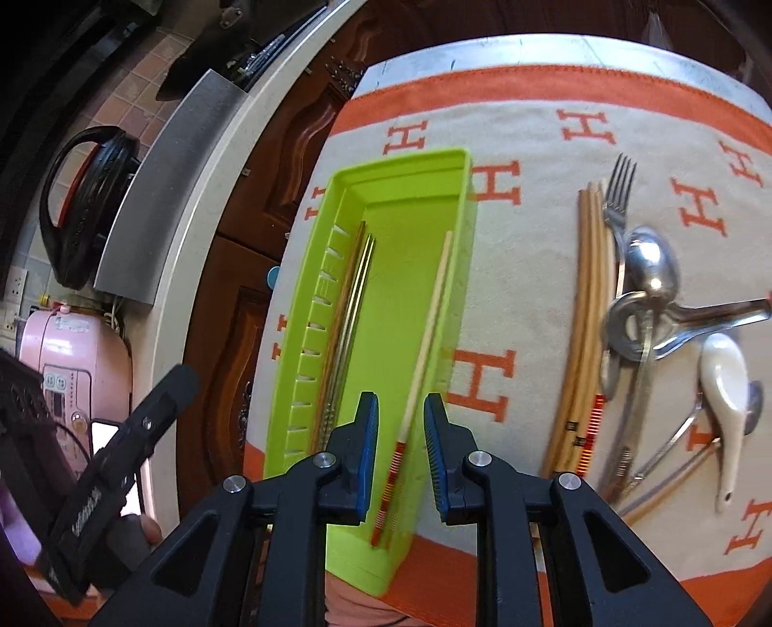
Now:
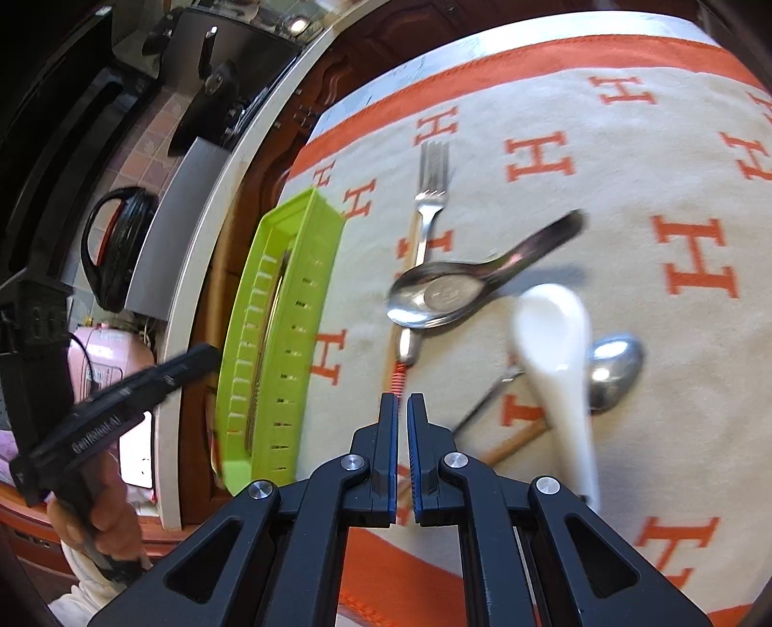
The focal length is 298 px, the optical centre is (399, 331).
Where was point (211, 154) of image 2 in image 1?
[224, 91]
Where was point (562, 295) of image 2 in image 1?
[735, 351]
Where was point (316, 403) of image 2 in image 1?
hidden
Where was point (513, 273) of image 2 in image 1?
[709, 324]
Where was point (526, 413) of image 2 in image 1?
[703, 438]
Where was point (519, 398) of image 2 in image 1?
[700, 427]
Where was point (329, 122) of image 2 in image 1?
[387, 77]
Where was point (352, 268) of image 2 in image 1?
[513, 271]
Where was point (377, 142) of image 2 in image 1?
[501, 116]
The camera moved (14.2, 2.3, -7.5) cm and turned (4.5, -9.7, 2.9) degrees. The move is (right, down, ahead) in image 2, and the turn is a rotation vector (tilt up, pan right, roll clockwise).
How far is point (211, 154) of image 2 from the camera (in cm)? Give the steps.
Same point in image 1: (224, 91)
Lens distortion: too large to triangulate
Estimated depth ≈ 41.4 cm
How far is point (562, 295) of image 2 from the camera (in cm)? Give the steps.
Same point in image 1: (735, 351)
Lens distortion: too large to triangulate
Estimated depth ≈ 12.7 cm
